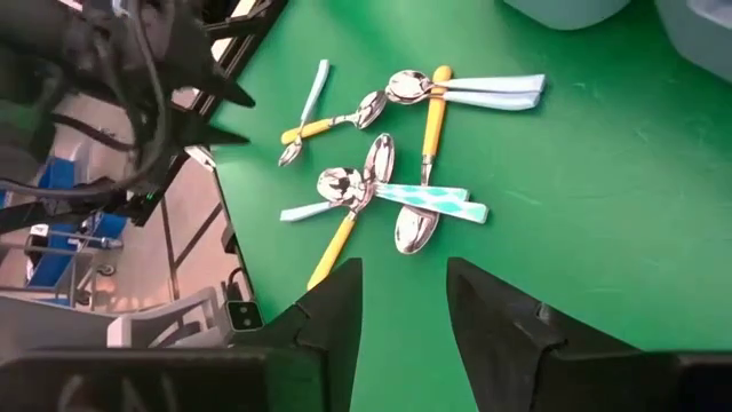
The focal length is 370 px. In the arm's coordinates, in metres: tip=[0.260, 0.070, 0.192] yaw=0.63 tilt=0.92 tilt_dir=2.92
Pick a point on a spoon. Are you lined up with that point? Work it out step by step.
Spoon: pixel (372, 104)
Where the gripper would land, going straight down: (572, 299)
Offset right in the picture ≈ -0.167 m
Offset up in the picture ≈ 0.211 m
Picture right, in the arm's axes = (cos(yaw), sin(yaw)) = (cos(0.63), sin(0.63)) = (0.808, 0.589)
Picture up, in the arm's axes = (-sin(yaw), cos(yaw)) = (-0.589, 0.808)
Move = offset right * picture right + offset up * picture up = -0.167 * (0.808, 0.589) + 0.211 * (-0.589, 0.808) = (-0.259, 0.072) m
Goal = tip + move = (0.260, 0.070) + (-0.259, 0.072) = (0.001, 0.142) m
Distance to move = sqrt((-0.259)^2 + 0.072^2) = 0.269 m
Lined up (within 0.02 m)? 0.269 >= 0.02, so no
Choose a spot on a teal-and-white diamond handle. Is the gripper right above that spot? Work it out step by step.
Teal-and-white diamond handle: pixel (430, 199)
Where the gripper would land, going straight down: (572, 299)
Offset right in the picture ≈ -0.098 m
Offset up in the picture ≈ 0.088 m
Picture right, in the arm's axes = (cos(yaw), sin(yaw)) = (cos(0.63), sin(0.63)) = (0.808, 0.589)
Picture up, in the arm's axes = (-sin(yaw), cos(yaw)) = (-0.589, 0.808)
Move = offset right * picture right + offset up * picture up = -0.098 * (0.808, 0.589) + 0.088 * (-0.589, 0.808) = (-0.131, 0.013) m
Goal = tip + move = (0.260, 0.070) + (-0.131, 0.013) = (0.129, 0.083) m
Distance to move = sqrt((-0.131)^2 + 0.013^2) = 0.132 m
Lined up (within 0.02 m)? 0.132 >= 0.02, so no
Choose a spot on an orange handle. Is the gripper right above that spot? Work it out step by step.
Orange handle: pixel (443, 73)
Where the gripper would land, going straight down: (572, 299)
Offset right in the picture ≈ -0.083 m
Offset up in the picture ≈ 0.215 m
Picture right, in the arm's axes = (cos(yaw), sin(yaw)) = (cos(0.63), sin(0.63)) = (0.808, 0.589)
Picture up, in the arm's axes = (-sin(yaw), cos(yaw)) = (-0.589, 0.808)
Move = offset right * picture right + offset up * picture up = -0.083 * (0.808, 0.589) + 0.215 * (-0.589, 0.808) = (-0.194, 0.125) m
Goal = tip + move = (0.260, 0.070) + (-0.194, 0.125) = (0.066, 0.195) m
Distance to move = sqrt((-0.194)^2 + 0.125^2) = 0.231 m
Lined up (within 0.02 m)? 0.231 >= 0.02, so no
